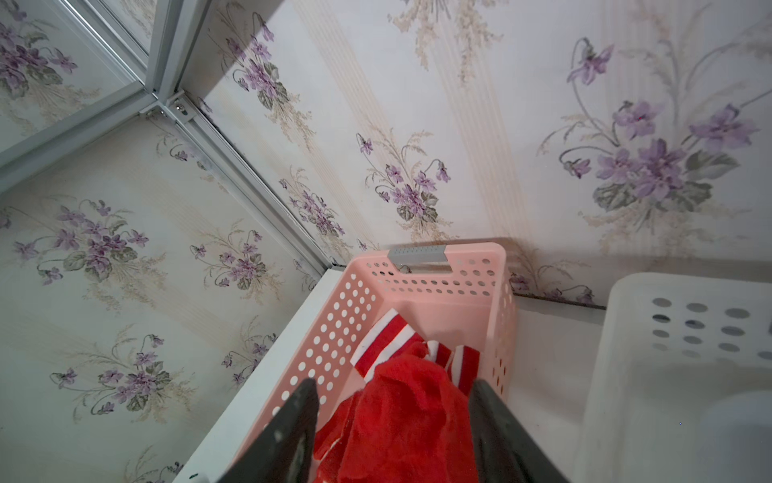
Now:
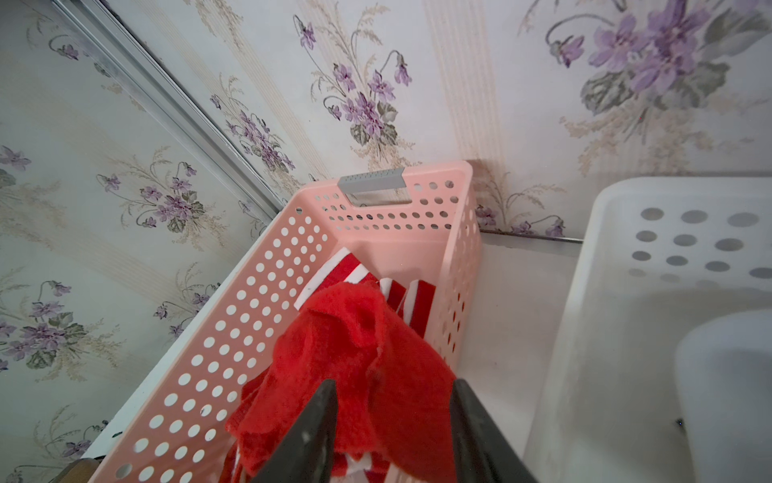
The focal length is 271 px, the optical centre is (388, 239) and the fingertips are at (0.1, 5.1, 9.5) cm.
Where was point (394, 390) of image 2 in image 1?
[460, 450]
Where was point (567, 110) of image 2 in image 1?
[583, 206]
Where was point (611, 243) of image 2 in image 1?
[631, 323]
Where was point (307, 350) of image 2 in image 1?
[385, 412]
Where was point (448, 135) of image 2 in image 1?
[482, 217]
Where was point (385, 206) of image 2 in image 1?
[429, 273]
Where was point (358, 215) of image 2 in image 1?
[403, 280]
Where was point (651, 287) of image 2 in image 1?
[675, 360]
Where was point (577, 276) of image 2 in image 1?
[601, 354]
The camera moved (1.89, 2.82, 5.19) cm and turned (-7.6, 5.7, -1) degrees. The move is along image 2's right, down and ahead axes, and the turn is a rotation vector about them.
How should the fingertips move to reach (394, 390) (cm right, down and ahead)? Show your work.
In image 1: (460, 450)
Lens distortion: small
With the camera's turn undone = (460, 450) rotated by (7.6, -5.7, 1) degrees = (424, 395)
Disparity in x = 424 − 394 = 30 px
Pixels from centre = 424 − 388 = 36 px
Depth = (focal length × move right − pixels from centre × move ahead) / disparity = (271 × 1.89 − 36 × 5.19) / 30 = (512.19 − 186.84) / 30 = 325.35 / 30 = 10.8 cm
Right of the camera ≈ 0.3 cm
Down from the camera ≈ 5.6 cm
Offset = (right, down, depth) − fingertips = (0.3, 5.6, 10.8) − (0.1, 5.1, 9.5) = (0.2, 0.5, 1.3) cm
Would the fingertips close on that exact spot? maybe
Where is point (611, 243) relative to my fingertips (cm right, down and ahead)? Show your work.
In image 1: (631, 323)
Lens distortion: small, but non-square pixels can throw off triangulation
Depth by eye ≈ 15.7 cm
Right of the camera = (x − centre x) × depth / focal length = (611 − 388) × 15.7 / 271 = 12.9 cm
Down from the camera = (y − centre y) × depth / focal length = (243 − 239) × 15.7 / 271 = 0.2 cm
Offset = (right, down, depth) − fingertips = (12.9, 0.2, 15.7) − (0.1, 5.1, 9.5) = (12.8, -4.9, 6.2) cm
Would the fingertips close on that exact spot? no
